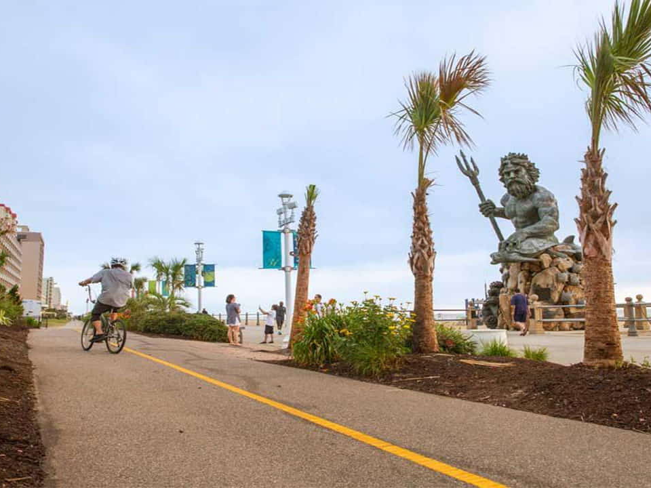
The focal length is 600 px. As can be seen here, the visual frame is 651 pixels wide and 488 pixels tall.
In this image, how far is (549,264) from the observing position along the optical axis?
78.7 ft

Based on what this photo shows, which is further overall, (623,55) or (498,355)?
(498,355)

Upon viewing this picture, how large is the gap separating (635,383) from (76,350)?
451 inches

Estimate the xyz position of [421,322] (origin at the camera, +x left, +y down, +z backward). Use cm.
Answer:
(-186, 152, -1147)

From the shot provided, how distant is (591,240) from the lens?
7.97m

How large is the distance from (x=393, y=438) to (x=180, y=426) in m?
1.99

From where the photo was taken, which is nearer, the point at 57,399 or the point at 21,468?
the point at 21,468

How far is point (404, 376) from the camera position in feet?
30.3

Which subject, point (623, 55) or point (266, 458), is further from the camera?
point (623, 55)

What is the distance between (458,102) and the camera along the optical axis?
40.8 ft

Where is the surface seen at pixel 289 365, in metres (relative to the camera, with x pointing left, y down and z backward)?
(0.68, 2.35, -11.55)

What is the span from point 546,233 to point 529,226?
2.88ft

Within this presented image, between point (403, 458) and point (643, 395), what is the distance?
3383 millimetres

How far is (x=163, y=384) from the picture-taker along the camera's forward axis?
27.1 ft

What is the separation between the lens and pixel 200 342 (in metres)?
20.2

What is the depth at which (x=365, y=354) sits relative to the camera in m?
9.66

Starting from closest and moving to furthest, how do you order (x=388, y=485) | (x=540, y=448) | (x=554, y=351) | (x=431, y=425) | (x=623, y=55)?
(x=388, y=485), (x=540, y=448), (x=431, y=425), (x=623, y=55), (x=554, y=351)

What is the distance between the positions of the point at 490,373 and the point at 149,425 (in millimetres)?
5065

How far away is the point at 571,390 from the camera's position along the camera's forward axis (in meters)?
6.90

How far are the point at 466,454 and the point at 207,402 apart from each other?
10.9ft

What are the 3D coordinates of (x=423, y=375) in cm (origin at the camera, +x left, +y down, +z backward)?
(-151, 203, -913)

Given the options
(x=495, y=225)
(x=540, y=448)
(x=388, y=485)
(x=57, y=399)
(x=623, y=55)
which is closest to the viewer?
(x=388, y=485)

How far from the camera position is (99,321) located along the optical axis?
12.8 m
